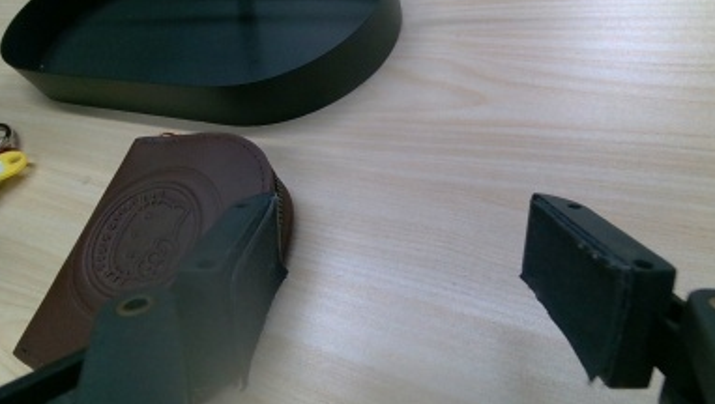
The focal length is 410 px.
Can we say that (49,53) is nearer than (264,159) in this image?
No

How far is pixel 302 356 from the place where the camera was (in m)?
0.15

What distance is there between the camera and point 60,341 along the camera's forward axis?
0.14m

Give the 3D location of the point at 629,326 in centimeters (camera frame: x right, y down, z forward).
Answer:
(4.5, 2.1, 6.6)

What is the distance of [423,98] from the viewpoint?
0.21 m

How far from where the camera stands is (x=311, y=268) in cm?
16.9

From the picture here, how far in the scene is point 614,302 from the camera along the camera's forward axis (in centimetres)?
6.7

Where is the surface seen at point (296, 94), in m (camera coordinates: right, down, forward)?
(-0.031, -0.054, 0.205)

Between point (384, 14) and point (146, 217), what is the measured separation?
0.15 m

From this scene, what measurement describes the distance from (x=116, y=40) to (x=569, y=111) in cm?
32.2

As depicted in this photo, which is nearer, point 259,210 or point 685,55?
point 259,210

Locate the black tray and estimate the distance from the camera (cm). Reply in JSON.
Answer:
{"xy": [251, 98], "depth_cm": 20.4}

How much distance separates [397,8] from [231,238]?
198mm

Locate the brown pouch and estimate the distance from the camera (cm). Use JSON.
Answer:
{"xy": [146, 242], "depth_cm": 15.6}

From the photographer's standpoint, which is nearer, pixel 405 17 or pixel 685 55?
pixel 685 55

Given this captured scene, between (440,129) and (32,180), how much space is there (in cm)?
23.9

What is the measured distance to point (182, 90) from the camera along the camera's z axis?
0.21m

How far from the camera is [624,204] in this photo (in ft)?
0.50

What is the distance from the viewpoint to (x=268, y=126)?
221 millimetres
